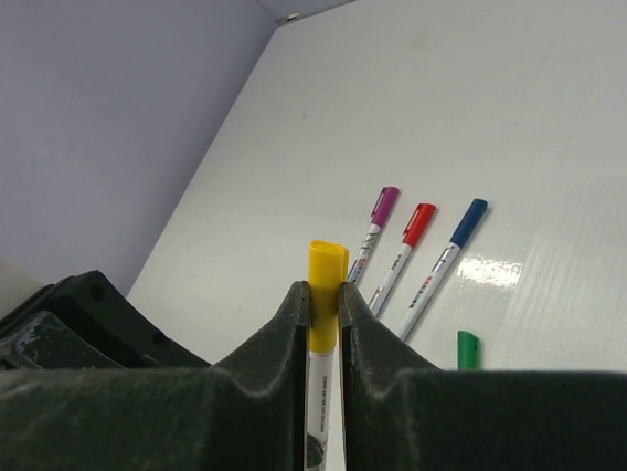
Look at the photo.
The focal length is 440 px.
- Which one is closer to the lens, the surface at (237, 339) or the surface at (89, 121), in this image?
- the surface at (237, 339)
- Which one is closer to the lens, the surface at (241, 223) or the surface at (289, 231), in this image?
- the surface at (289, 231)
- Which one is closer to the lens, the surface at (420, 140) or the surface at (215, 328), in this image?
- the surface at (420, 140)
